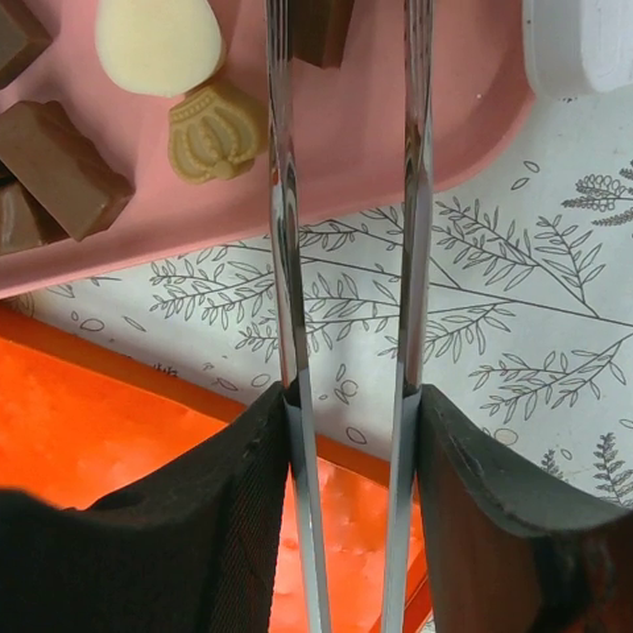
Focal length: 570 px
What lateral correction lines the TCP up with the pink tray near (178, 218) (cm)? left 5.2
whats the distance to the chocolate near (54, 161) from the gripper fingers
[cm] 9.8
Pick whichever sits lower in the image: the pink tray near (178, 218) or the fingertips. the fingertips
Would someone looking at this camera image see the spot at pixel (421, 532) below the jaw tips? yes
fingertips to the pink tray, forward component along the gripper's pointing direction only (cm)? 5.0
